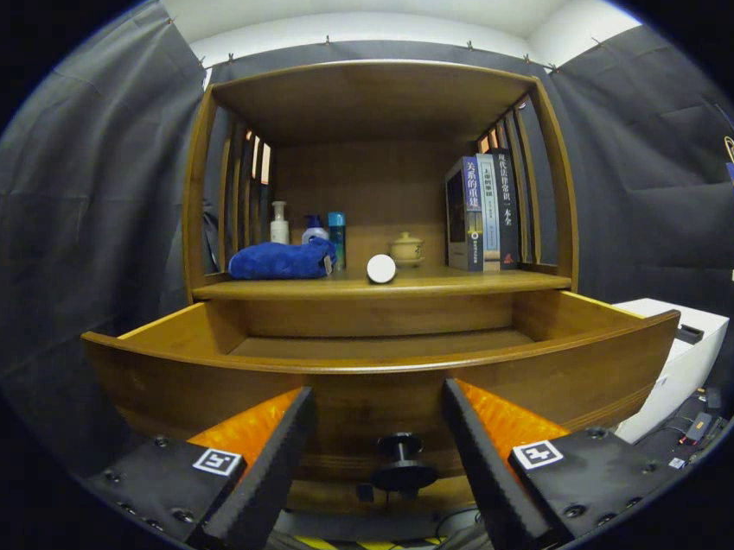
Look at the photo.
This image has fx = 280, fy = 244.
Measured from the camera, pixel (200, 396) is 15.7 cm away.
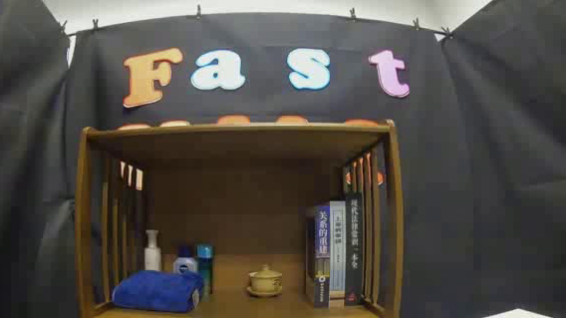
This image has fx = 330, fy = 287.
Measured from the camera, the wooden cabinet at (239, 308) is 66.5 cm away.
